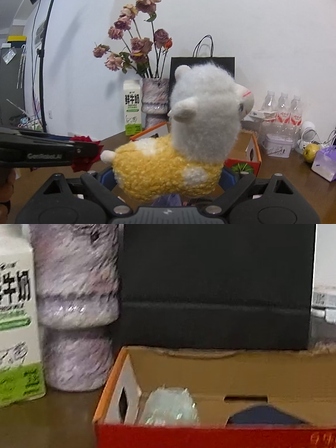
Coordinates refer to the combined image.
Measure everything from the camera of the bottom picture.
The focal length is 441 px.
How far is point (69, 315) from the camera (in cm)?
55.0
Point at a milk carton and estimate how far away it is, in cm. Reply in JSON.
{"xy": [7, 326], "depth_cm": 52.1}
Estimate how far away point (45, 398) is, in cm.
57.2
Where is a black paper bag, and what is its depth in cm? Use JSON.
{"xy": [219, 250], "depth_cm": 55.2}
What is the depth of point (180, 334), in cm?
58.4
